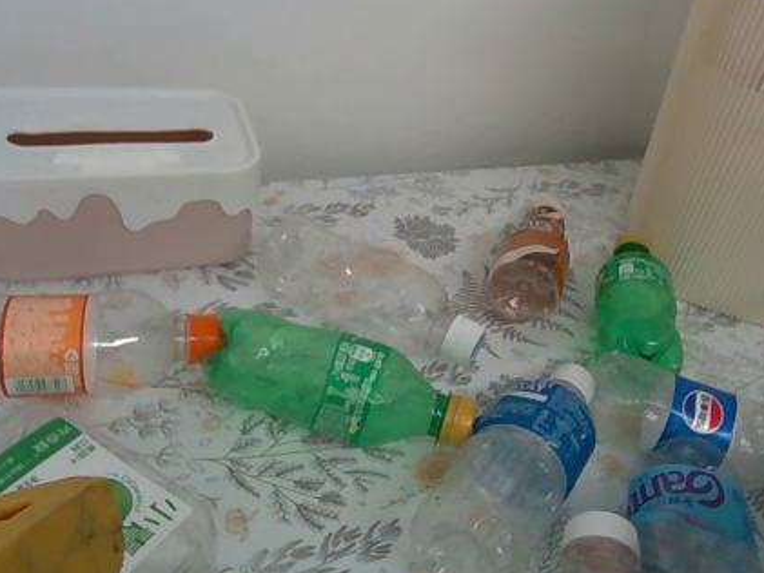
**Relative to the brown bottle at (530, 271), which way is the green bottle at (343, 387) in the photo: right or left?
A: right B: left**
B: left

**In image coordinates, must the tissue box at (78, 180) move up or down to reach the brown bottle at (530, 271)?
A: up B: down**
B: down

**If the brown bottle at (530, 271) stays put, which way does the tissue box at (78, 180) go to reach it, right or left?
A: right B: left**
A: right

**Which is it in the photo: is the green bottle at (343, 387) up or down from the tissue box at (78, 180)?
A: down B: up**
A: down

